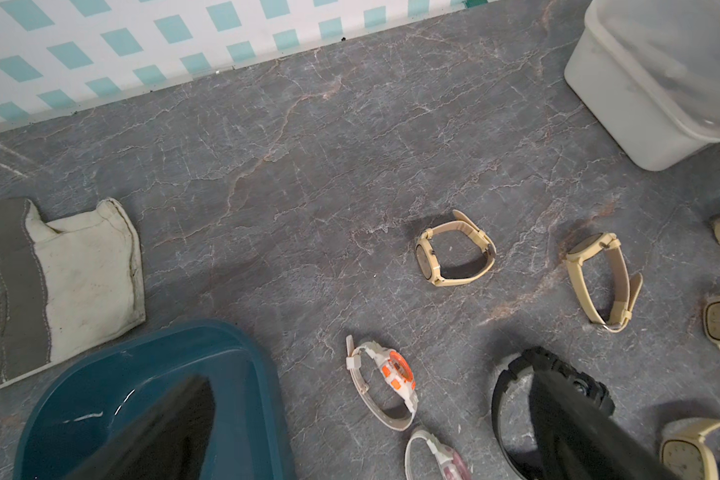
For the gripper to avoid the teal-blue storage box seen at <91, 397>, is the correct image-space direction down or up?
up
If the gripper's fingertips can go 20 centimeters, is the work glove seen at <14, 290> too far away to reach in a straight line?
yep
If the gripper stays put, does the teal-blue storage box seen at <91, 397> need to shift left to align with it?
nope
